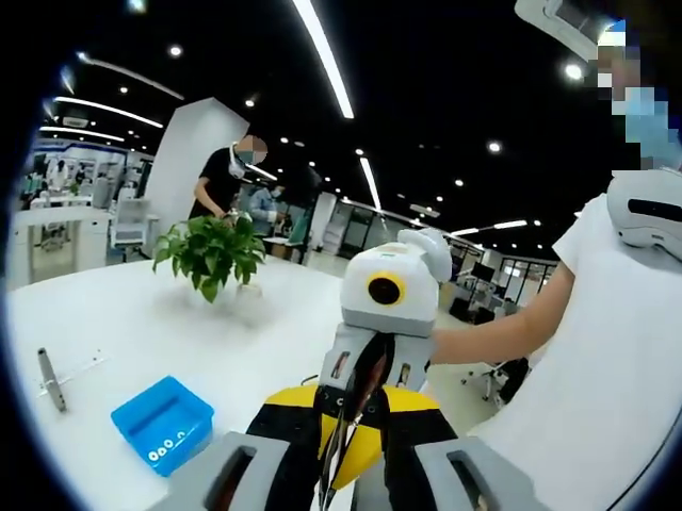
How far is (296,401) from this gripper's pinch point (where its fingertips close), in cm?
4.2

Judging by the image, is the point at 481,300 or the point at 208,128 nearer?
the point at 208,128

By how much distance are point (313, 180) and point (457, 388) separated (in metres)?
2.553

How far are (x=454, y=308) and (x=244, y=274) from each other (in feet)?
16.997

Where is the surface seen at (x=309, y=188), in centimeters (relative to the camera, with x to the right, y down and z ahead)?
(-38.8, -76.3, 182.3)

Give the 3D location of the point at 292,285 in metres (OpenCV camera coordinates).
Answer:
(-0.338, 0.050, 1.201)

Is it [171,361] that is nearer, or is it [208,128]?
[171,361]

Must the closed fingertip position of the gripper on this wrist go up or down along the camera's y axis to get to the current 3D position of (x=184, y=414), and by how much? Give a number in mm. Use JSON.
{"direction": "down", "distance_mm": 191}

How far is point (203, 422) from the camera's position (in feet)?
0.787

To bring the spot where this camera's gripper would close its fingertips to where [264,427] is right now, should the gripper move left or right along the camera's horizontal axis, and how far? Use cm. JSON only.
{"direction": "left", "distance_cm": 3.7}

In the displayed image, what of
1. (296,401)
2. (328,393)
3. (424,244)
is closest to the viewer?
(296,401)

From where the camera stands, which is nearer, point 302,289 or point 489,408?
point 302,289

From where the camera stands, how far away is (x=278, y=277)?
126.3 centimetres

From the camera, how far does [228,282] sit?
929 mm

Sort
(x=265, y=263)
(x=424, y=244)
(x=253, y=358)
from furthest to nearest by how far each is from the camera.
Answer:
(x=265, y=263) > (x=253, y=358) > (x=424, y=244)

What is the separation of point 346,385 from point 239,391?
0.385 meters

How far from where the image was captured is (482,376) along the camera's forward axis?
7.860 feet

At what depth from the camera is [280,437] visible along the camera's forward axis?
62 millimetres

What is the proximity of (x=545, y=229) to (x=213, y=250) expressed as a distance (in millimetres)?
5667

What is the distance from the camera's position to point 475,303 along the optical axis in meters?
4.710

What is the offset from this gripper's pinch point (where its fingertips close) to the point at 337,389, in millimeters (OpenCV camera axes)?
(-15, 18, 25)

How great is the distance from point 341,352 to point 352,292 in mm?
48

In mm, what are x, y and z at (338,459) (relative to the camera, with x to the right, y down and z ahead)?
(-9, 107, 100)

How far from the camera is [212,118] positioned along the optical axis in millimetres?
1993

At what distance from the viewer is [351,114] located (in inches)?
92.03

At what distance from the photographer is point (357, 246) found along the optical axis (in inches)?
208.21

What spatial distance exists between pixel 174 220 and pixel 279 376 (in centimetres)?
282.4
